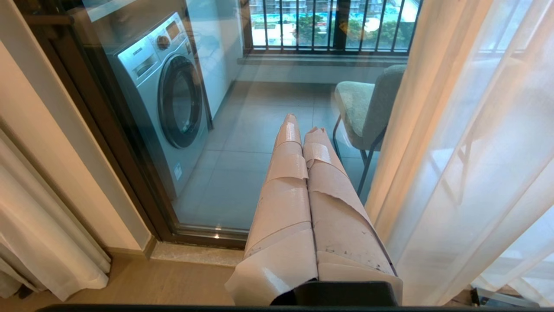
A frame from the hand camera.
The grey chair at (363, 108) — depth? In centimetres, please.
75.4 cm

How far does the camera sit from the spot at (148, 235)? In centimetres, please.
125.7 cm

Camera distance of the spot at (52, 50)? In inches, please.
27.4 in

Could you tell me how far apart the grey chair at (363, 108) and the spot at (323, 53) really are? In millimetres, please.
186 mm

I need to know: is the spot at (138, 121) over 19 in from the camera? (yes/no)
yes

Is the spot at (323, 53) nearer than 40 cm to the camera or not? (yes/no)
no

